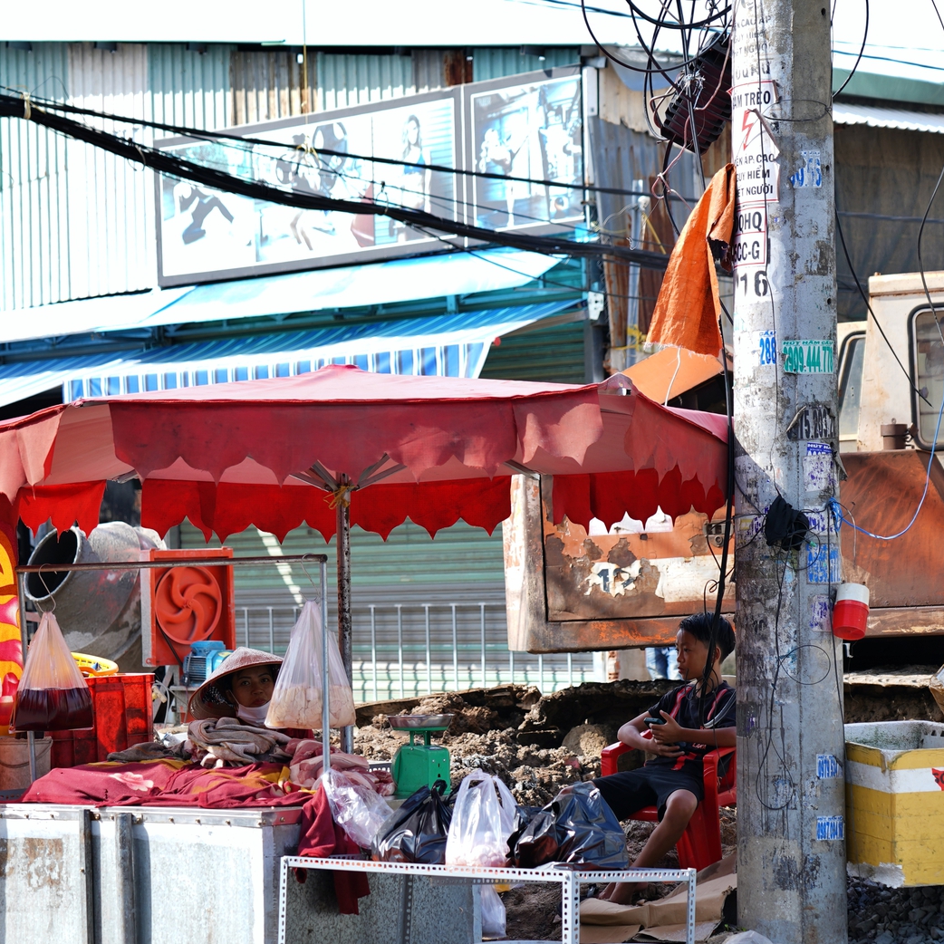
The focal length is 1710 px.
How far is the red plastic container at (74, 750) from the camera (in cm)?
799.6
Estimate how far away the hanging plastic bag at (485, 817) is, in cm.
617.6
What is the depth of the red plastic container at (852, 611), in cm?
687.9
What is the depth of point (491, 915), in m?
7.547
